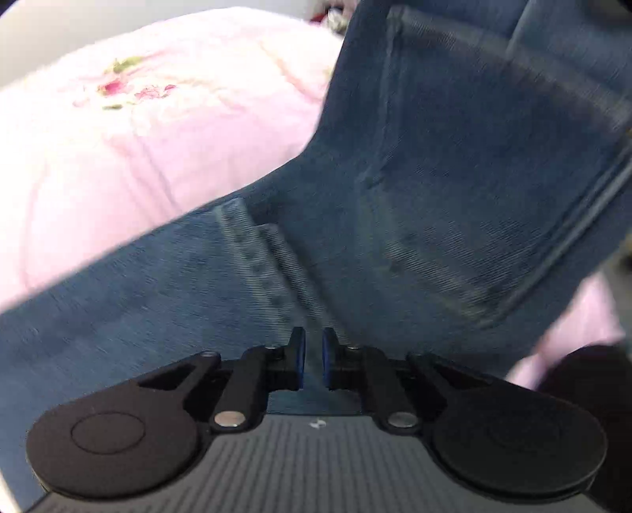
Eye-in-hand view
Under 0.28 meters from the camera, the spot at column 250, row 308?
Yes.

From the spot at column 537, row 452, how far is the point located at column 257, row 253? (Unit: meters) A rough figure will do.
0.19 meters.

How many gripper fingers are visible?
Two.

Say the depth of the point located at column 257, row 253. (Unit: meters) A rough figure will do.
0.20 meters.

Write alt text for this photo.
A black two-fingered gripper in front of blue denim clothing, with pink floral bedding behind it.

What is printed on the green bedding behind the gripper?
The bedding is pink, with a floral print.

